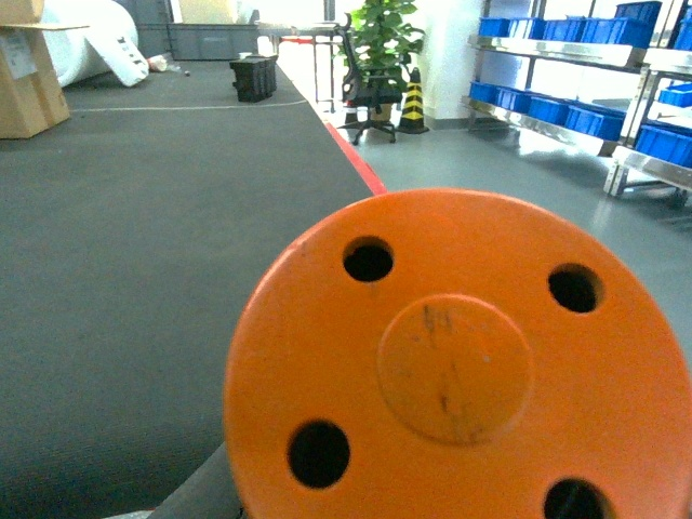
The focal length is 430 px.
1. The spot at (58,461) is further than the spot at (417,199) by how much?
0.250 m
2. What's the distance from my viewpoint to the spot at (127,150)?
1.017 m
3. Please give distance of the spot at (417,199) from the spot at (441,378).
0.033 m
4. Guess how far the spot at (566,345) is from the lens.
0.069 m
